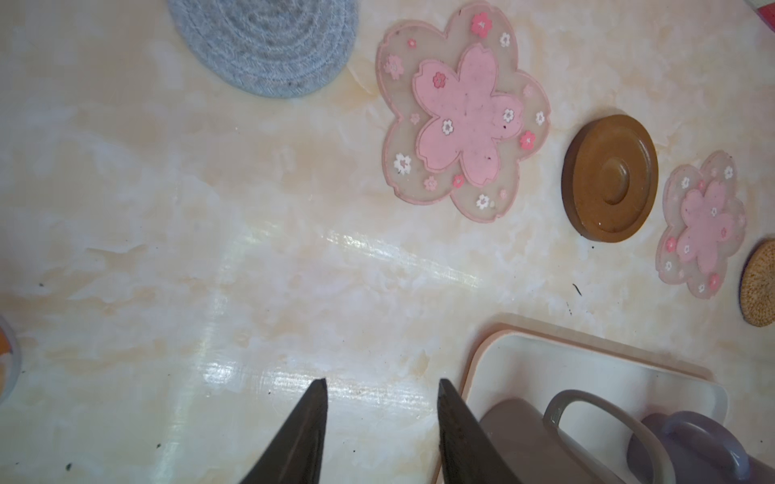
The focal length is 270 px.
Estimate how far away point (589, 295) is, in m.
0.27
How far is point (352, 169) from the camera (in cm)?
19.1
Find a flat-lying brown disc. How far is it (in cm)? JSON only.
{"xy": [609, 170], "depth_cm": 25.3}
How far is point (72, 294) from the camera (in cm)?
15.2
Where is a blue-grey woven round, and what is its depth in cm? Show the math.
Position in the image: (275, 47)
Edge pixels: (189, 48), (352, 48)
Apparent span = 352 - 189 = 163 px
Actual span ≈ 9.5 cm
Distance = focal length · actual span / apparent span = 270 · 9.5 / 163 = 15.7 cm
